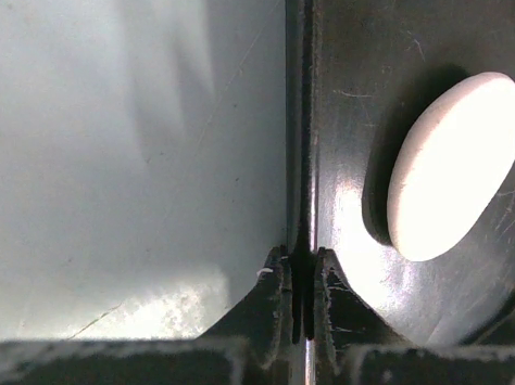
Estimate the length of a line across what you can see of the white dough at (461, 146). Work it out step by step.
Real span: about 7.9 cm
Endpoints: (397, 250), (506, 76)
Span in pixels = sqrt((506 - 397)^2 + (250 - 76)^2) = 205 px
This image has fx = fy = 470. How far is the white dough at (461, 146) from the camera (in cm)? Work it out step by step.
Depth = focal length * real span / span in pixels = 470 * 7.9 / 205 = 18.1 cm
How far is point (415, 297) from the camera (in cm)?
22.3
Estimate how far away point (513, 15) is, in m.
0.190
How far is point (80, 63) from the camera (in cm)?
9.3
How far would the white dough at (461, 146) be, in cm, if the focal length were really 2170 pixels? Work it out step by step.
Depth = focal length * real span / span in pixels = 2170 * 7.9 / 205 = 83.6 cm
